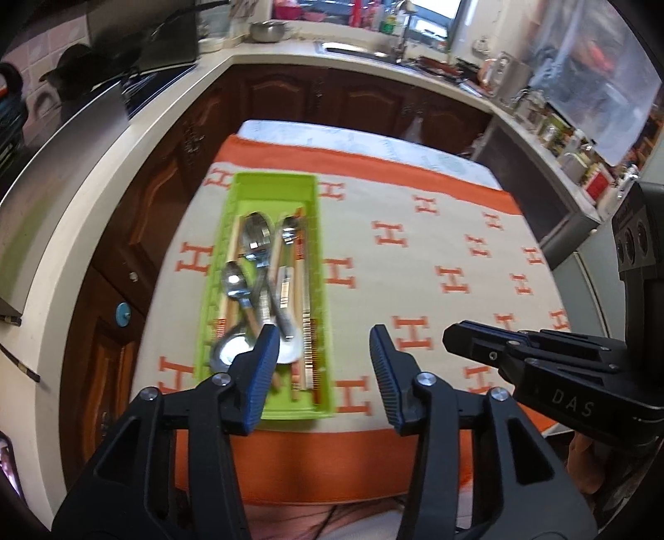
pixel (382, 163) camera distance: 0.473 m
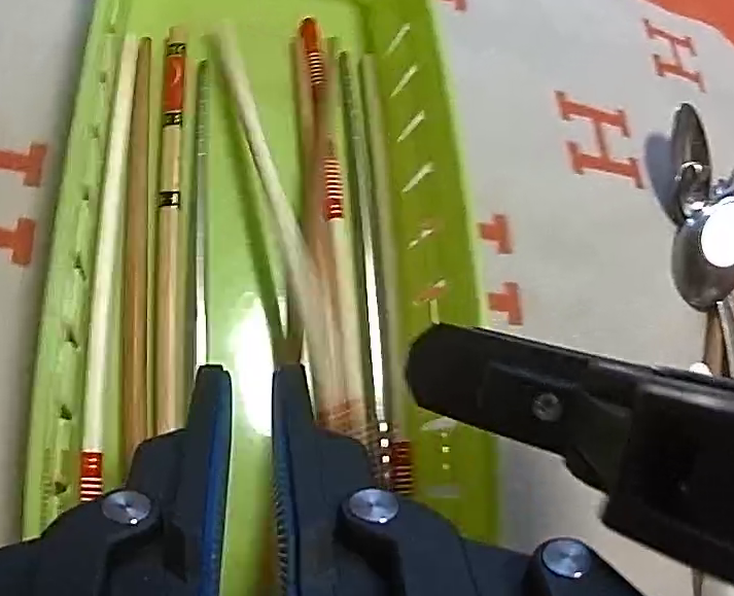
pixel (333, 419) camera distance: 0.192 m
